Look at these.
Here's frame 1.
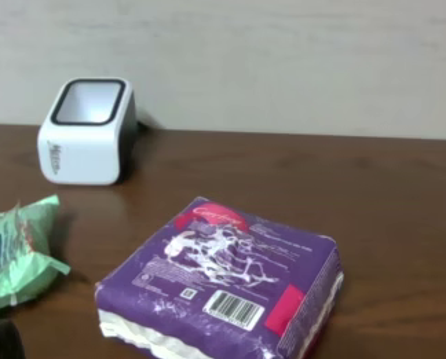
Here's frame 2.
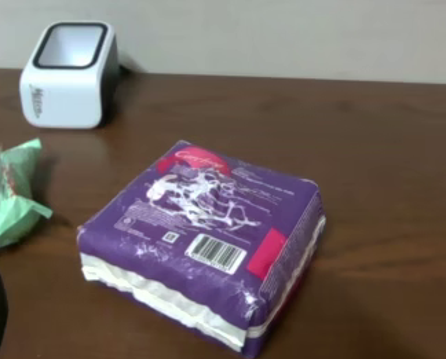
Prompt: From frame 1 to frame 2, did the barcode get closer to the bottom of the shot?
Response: no

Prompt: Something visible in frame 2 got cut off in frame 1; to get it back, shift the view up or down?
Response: down

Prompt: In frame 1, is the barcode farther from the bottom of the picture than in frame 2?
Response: no

